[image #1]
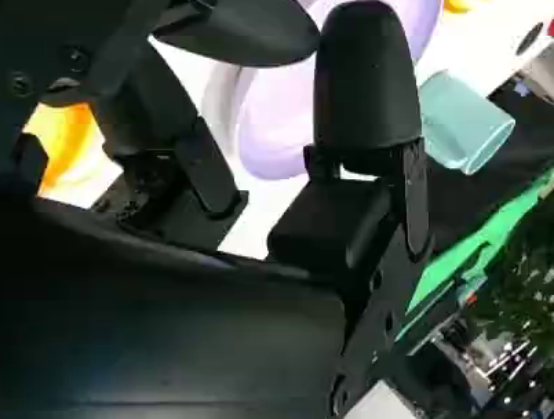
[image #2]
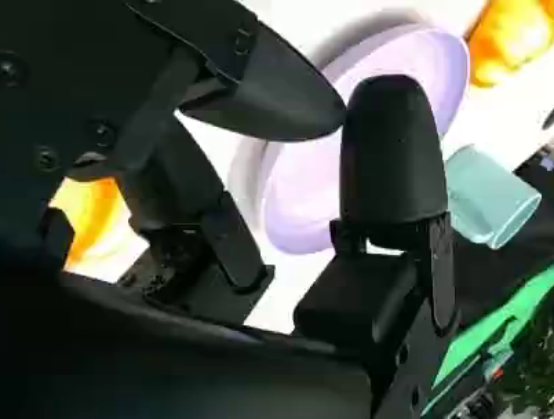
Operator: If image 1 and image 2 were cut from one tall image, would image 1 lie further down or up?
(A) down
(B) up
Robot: A
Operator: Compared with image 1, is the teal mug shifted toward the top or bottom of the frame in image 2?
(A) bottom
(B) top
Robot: A
